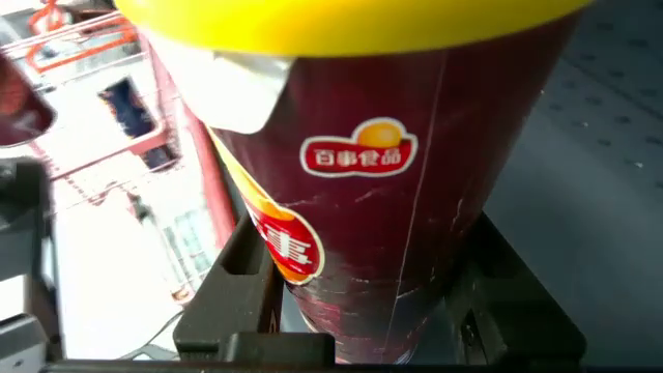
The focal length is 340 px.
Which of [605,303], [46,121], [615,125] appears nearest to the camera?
[605,303]

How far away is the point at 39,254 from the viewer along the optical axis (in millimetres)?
453

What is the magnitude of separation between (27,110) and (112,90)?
288 mm

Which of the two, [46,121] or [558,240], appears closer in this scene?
[558,240]

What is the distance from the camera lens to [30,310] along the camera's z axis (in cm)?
41.3

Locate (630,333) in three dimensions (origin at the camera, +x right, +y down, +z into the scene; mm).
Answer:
(177, 86, 207)

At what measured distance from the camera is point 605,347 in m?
0.202

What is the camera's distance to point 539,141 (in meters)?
0.306

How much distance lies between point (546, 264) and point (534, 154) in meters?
0.106

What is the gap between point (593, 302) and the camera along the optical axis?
0.218 meters

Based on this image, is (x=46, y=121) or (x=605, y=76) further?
(x=46, y=121)

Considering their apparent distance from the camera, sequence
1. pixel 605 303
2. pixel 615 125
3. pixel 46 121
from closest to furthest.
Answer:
pixel 605 303 → pixel 615 125 → pixel 46 121

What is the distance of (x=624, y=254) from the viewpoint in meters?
0.236

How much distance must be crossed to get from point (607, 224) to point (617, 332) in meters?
0.081

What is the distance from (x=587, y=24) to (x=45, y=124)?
502 millimetres

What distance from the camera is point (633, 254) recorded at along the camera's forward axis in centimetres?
23.6

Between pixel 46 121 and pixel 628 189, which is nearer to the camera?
pixel 628 189

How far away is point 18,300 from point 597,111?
63.3 cm

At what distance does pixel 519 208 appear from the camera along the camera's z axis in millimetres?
263

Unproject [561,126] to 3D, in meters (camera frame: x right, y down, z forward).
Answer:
(0.205, -0.055, 0.308)

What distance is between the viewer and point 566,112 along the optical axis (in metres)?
0.301

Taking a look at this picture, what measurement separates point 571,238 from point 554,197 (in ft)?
0.121

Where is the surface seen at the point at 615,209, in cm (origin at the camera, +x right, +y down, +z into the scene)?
(21.2, 1.6, 26.0)
